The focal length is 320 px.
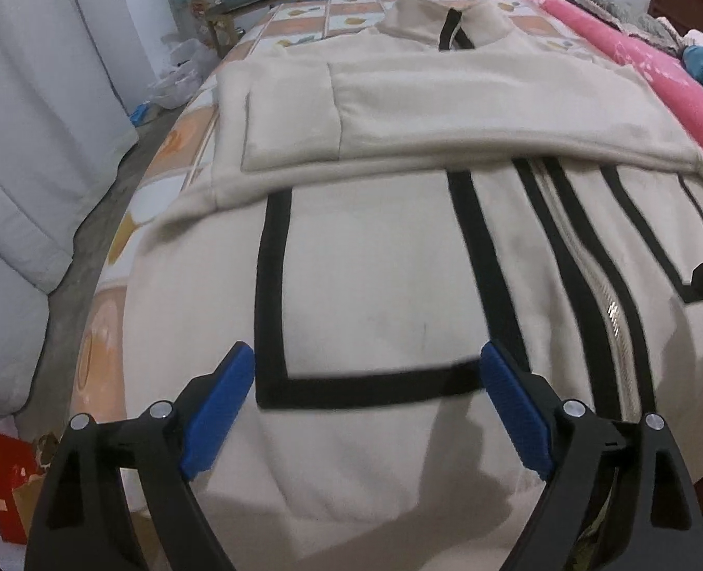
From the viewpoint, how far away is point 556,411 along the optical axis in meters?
0.068

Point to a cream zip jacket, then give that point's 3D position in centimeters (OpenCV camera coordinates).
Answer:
(392, 268), at (1.9, -0.8, 14.9)

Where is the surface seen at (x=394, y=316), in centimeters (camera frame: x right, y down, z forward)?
(1.8, 1.4, 13.8)

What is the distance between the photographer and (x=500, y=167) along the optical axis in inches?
6.84

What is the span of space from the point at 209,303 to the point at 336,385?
76 millimetres

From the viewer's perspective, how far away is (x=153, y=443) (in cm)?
6.0

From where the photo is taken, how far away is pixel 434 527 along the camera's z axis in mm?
98

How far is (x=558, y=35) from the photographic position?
31.3 cm

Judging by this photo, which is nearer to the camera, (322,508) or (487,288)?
(322,508)

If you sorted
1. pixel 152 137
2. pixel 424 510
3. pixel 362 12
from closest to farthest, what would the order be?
pixel 424 510, pixel 362 12, pixel 152 137

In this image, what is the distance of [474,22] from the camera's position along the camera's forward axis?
0.251 m

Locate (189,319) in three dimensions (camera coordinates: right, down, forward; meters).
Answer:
(-0.081, 0.018, 0.145)

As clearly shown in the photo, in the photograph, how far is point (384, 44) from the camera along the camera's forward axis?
26.9cm

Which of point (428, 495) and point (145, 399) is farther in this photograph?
point (145, 399)

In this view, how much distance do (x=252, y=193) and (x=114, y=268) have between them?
0.372 ft

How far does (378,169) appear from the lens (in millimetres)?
176

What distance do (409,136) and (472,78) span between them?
0.359 ft

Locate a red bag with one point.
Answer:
(7, 481)
